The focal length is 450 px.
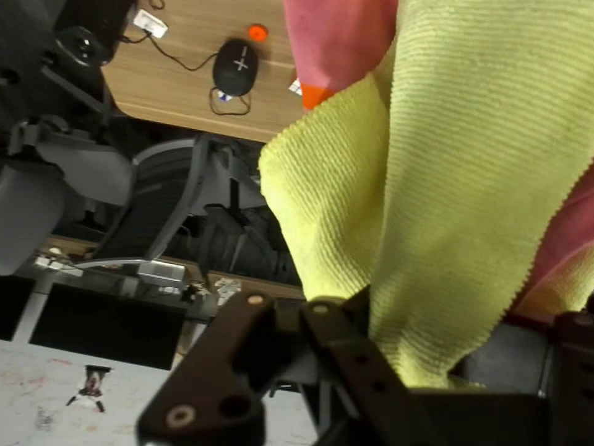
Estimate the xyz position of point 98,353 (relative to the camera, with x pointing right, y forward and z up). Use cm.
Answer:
(-127.0, 294.5, -83.4)

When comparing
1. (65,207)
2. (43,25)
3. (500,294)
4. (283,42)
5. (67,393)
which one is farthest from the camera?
(67,393)

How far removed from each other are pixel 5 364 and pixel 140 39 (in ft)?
8.99

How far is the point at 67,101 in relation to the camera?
2846 mm

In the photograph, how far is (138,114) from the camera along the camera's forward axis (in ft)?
4.59

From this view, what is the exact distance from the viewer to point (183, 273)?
104.50 inches

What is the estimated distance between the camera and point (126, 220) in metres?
2.05

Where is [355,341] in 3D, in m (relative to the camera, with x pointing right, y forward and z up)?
(0.013, 0.103, -0.027)

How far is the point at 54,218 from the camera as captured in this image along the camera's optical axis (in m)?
2.42

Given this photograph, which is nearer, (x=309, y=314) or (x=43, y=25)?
(x=309, y=314)

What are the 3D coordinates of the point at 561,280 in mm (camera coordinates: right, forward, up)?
(78, 131, -17)

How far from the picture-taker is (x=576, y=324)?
11.5 centimetres

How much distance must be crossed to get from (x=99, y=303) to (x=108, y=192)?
1.04m

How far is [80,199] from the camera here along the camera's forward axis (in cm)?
262.2

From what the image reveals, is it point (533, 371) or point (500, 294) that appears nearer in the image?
point (533, 371)

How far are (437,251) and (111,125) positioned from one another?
286.3 centimetres

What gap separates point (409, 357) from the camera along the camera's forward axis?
12.5cm

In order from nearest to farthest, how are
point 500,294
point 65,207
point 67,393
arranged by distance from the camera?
1. point 500,294
2. point 65,207
3. point 67,393

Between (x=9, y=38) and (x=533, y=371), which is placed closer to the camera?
(x=533, y=371)

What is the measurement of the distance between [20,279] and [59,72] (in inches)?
54.82

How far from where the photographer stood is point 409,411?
78mm

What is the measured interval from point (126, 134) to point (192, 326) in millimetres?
1331

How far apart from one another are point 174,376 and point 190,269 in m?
2.69
